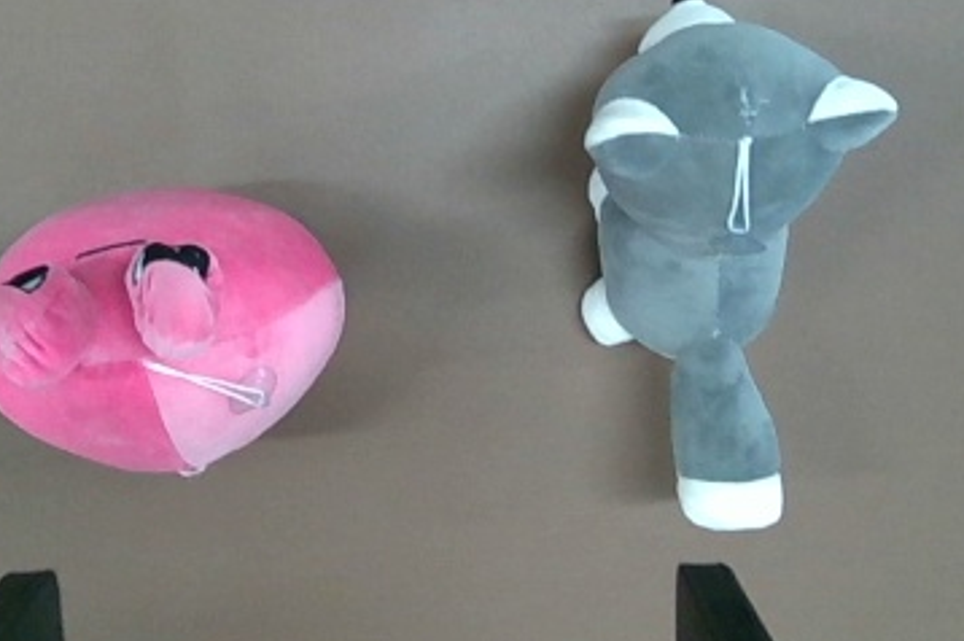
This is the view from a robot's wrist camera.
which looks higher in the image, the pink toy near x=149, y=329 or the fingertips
The pink toy near x=149, y=329 is higher in the image.
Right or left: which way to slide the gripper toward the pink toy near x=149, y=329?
Looks like left.
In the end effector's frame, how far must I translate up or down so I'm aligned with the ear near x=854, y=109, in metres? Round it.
For the arm to point straight at the ear near x=854, y=109, its up/down shift in the end effector's frame is 0.07 m up.
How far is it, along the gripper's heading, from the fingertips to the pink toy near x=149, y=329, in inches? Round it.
About 11 in.
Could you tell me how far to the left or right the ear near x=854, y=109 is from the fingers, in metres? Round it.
Roughly 0.20 m to the right for the ear near x=854, y=109.
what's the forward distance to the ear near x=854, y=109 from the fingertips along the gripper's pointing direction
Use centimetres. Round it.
30 cm along the approach axis.
